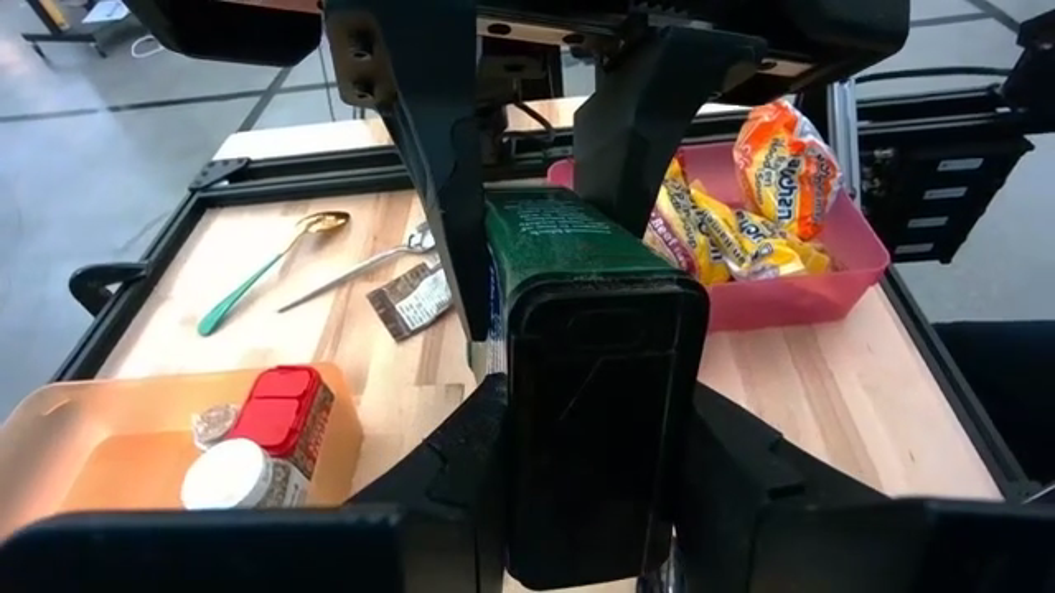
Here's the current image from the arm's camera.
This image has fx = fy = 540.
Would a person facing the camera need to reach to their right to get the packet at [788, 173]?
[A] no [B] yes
[A]
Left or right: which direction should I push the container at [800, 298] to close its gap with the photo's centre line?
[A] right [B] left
[B]
